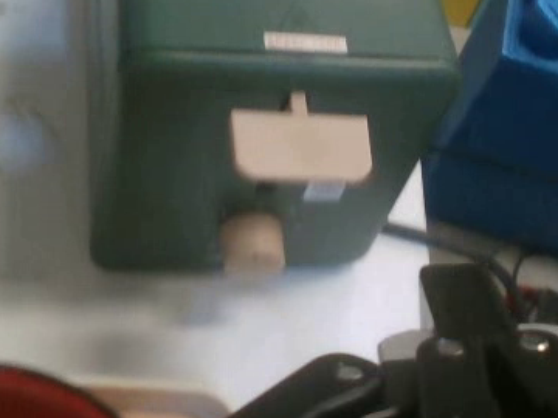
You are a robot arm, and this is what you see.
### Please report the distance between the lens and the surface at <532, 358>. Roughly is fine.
13 centimetres

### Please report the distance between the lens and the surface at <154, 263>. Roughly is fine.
43 centimetres

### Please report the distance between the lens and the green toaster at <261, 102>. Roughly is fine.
34 centimetres

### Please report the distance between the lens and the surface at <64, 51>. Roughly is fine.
50 centimetres

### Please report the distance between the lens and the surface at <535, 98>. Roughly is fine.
98 centimetres

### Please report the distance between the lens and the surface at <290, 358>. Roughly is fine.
44 centimetres

